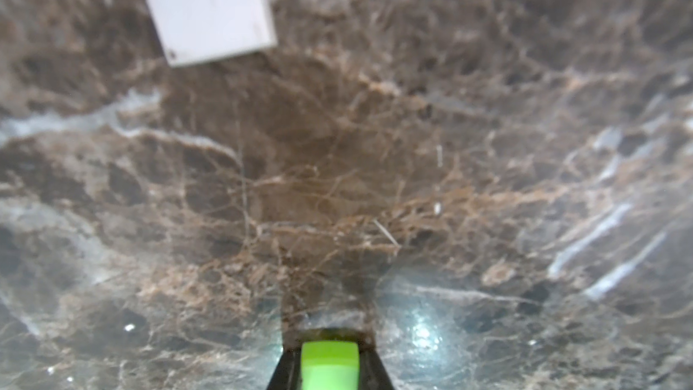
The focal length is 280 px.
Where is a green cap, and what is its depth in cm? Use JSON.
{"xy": [330, 360], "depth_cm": 8.7}
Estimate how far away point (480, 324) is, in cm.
8.7
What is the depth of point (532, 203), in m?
0.07
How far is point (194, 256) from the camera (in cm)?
7.6
